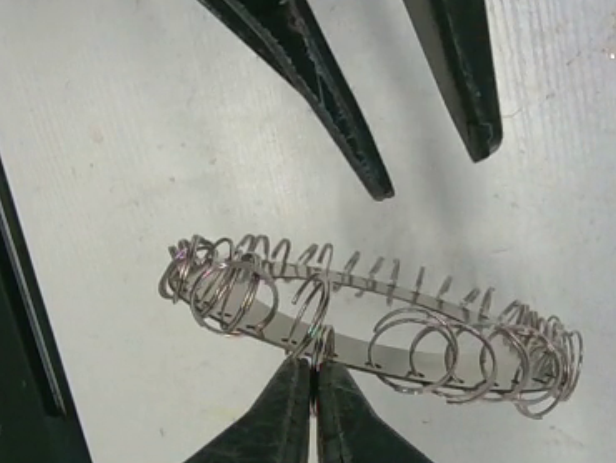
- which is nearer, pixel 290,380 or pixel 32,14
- pixel 290,380
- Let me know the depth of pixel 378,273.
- 0.360 meters
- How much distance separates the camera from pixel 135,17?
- 0.375 meters
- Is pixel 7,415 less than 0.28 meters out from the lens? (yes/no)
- no
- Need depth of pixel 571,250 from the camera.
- 0.333 meters
